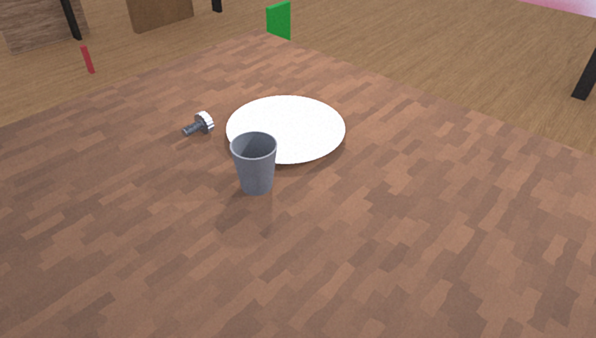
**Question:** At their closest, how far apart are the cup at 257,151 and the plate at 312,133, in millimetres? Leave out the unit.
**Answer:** 15

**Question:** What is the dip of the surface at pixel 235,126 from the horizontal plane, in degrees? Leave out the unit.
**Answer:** 21

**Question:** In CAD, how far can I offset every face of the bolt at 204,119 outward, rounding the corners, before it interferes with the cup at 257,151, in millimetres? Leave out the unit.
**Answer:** 149

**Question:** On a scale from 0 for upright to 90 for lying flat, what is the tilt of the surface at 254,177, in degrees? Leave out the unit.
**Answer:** 8

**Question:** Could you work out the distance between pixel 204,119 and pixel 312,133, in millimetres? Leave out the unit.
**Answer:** 228

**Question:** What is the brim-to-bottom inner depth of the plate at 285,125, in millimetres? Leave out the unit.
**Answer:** 18

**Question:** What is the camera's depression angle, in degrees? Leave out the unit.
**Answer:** 40

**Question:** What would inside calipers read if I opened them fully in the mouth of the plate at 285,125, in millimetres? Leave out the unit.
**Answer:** 247

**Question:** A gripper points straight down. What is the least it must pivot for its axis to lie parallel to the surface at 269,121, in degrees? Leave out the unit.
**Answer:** 90

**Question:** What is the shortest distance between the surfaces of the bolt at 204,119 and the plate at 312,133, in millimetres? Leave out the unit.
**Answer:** 26

